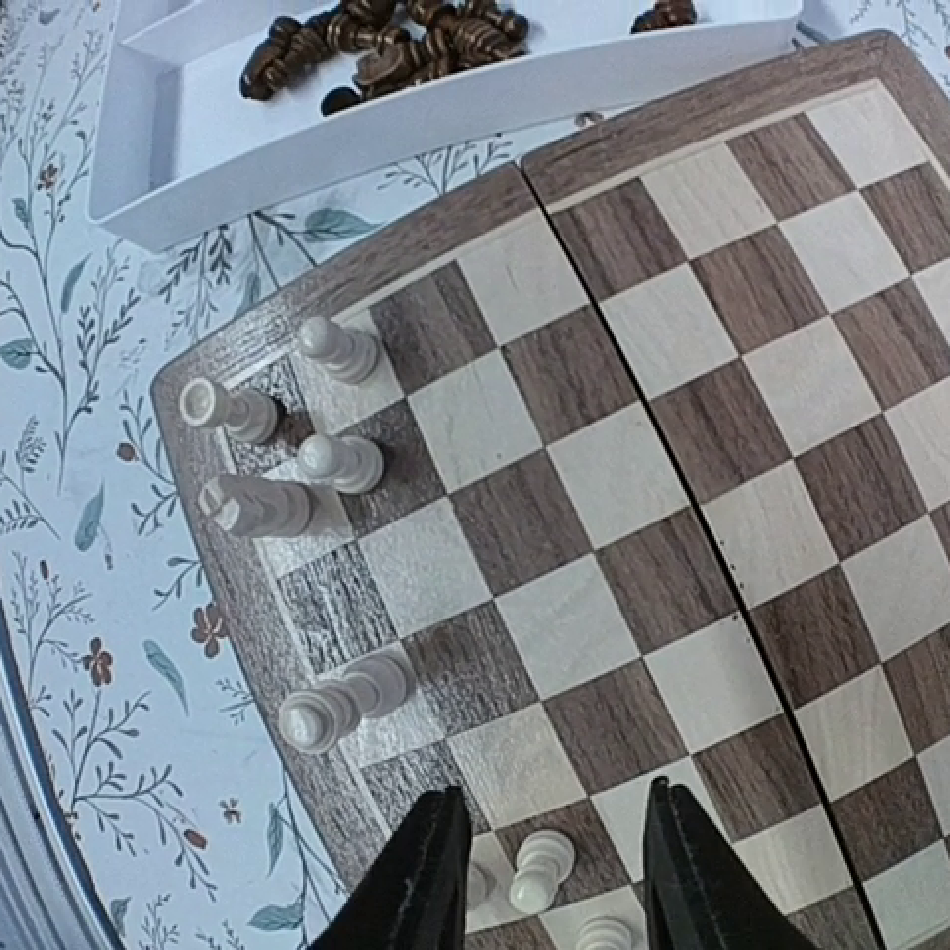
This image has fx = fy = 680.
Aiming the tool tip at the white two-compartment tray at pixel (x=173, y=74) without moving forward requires 17.2 centimeters to the left and 15.0 centimeters up.
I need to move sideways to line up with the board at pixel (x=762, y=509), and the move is 5.6 centimeters to the right.
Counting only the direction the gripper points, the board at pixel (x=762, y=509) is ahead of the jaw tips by 8.7 centimeters.
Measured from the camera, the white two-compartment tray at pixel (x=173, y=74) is 24.4 centimeters away.
